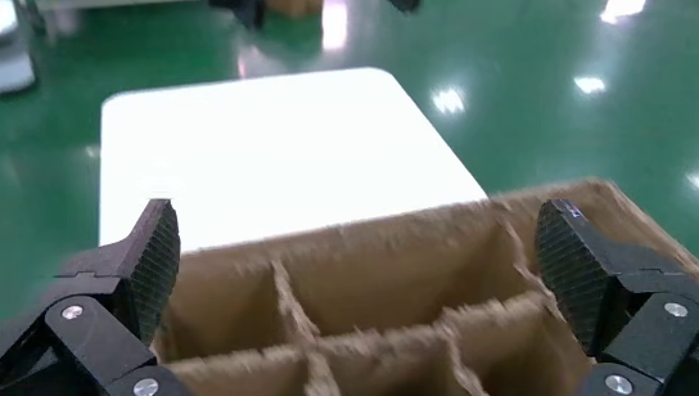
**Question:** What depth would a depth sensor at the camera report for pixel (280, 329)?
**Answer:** 42.0cm

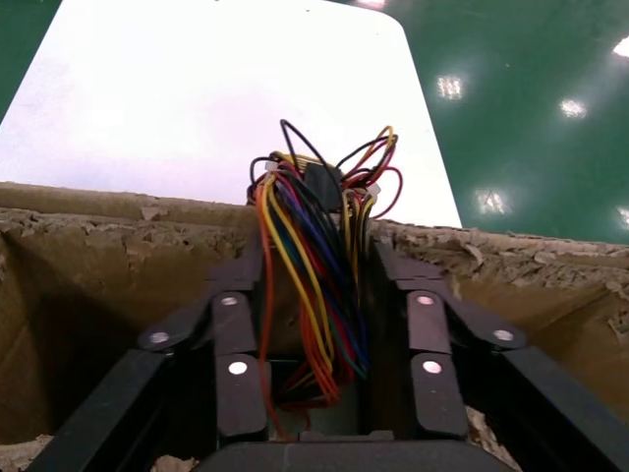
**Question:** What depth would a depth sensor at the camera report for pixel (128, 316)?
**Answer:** 21.6cm

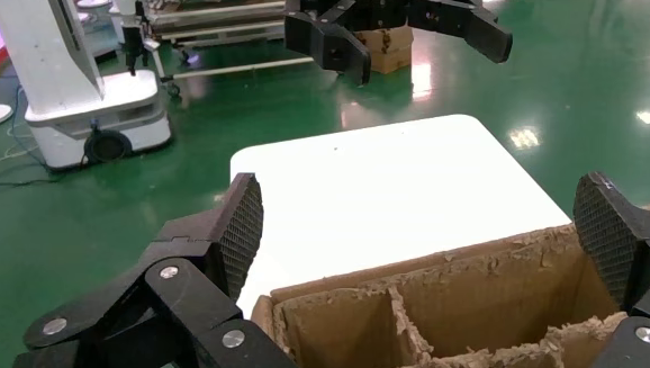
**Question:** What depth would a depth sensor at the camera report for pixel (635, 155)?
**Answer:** 192.0cm

